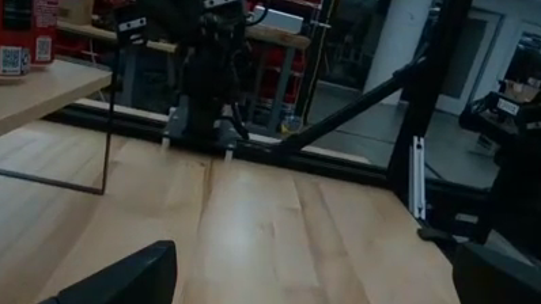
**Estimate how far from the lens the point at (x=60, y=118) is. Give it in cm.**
Approx. 74.3 cm.

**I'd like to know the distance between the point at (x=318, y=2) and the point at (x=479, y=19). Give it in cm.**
Approx. 197.7 cm.

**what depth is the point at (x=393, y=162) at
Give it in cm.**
Approx. 80.2 cm.

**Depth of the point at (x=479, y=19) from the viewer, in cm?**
Approx. 460.2 cm.

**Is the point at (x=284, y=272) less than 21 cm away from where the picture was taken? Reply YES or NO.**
NO.

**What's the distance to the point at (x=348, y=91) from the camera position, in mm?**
Approx. 4788 mm.

